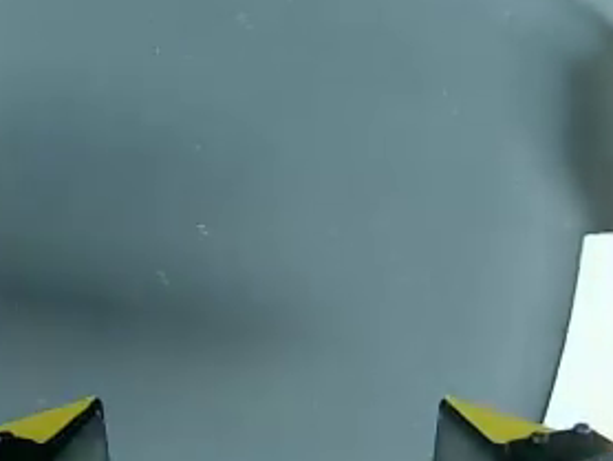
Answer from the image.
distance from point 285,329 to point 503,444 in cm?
That's roughly 14.3 centimetres.
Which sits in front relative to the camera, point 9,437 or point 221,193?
The nearer one is point 9,437.
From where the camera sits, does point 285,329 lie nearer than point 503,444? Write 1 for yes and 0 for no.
0
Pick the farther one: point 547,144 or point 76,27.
Point 547,144 is the farther one.
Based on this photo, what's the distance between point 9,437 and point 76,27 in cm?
approx 18.7 centimetres
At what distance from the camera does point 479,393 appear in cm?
I'd say 24.2 centimetres.
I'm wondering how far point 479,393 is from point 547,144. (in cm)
My estimate is 15.7 centimetres.
